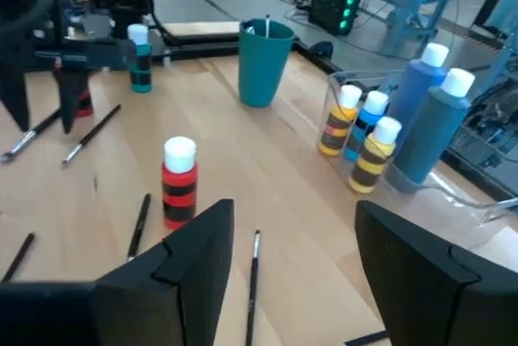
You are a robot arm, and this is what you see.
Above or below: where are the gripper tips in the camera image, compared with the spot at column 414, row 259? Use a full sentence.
The gripper tips appear above the spot at column 414, row 259 in the camera image.
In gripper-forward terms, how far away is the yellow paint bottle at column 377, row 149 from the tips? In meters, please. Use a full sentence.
The along-axis distance from the fingertips to the yellow paint bottle at column 377, row 149 works out to 0.275 meters.
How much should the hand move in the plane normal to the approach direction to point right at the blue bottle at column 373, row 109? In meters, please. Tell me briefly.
You'd move 0.127 meters to the right and 0.040 meters down.
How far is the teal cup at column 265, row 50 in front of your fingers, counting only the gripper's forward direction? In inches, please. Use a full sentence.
Only counting the approach direction, the teal cup at column 265, row 50 is forward of the fingertip plane by 16.5 inches.
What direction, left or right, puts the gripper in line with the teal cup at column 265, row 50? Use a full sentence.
Horizontally, the teal cup at column 265, row 50 is offset from the gripper to the left.
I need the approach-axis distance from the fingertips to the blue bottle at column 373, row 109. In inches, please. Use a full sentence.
The approach-axis offset between the TCP and the blue bottle at column 373, row 109 is 13.2 inches.
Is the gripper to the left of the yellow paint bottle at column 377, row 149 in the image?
Yes.
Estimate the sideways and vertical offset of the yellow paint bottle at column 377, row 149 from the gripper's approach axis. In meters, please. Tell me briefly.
Shift 0.118 meters to the right and 0.075 meters down.
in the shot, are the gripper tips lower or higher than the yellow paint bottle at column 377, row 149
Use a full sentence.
In the shot, the gripper tips appear lower than the yellow paint bottle at column 377, row 149.
